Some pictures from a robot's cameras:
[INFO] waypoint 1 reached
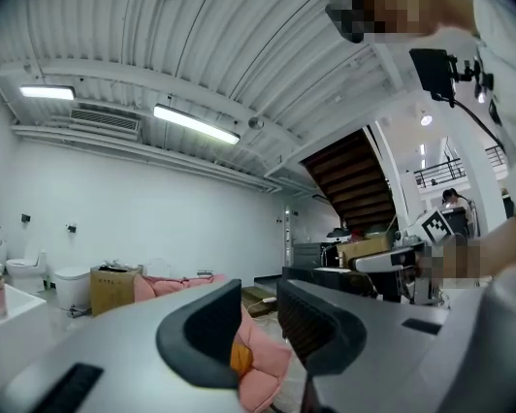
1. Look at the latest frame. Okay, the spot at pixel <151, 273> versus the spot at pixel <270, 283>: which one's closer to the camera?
The spot at pixel <151, 273> is closer to the camera.
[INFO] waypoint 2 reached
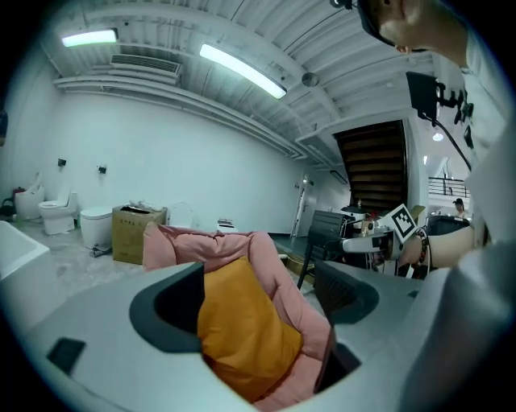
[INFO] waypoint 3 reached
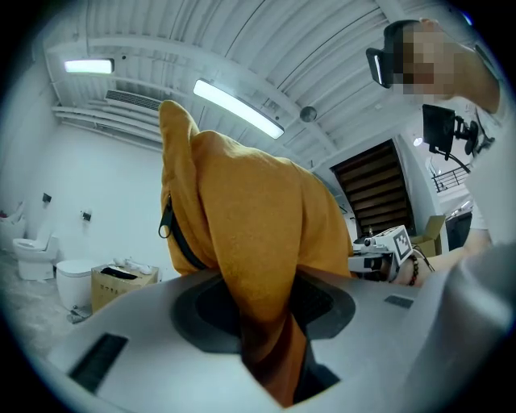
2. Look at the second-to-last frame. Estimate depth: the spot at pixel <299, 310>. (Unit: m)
About 0.42 m.
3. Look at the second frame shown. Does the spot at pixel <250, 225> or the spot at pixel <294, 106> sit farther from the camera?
It's the spot at pixel <250, 225>.
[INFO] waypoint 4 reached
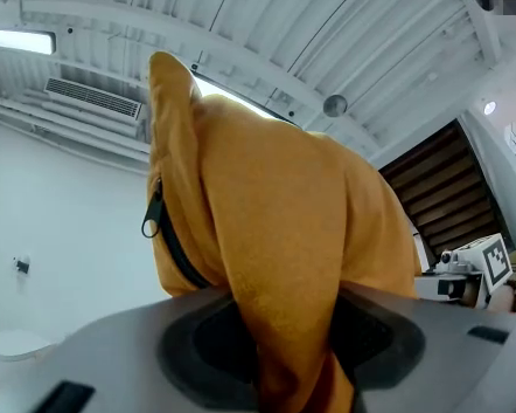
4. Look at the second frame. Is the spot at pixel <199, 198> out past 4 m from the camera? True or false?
false
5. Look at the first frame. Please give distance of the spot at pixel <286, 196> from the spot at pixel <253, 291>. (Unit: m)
About 2.69 m, straight-line.
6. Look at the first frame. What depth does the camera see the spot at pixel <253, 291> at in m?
The spot at pixel <253, 291> sits about 2.63 m away.
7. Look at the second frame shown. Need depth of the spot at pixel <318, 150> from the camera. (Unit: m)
Roughly 2.62 m from the viewpoint.
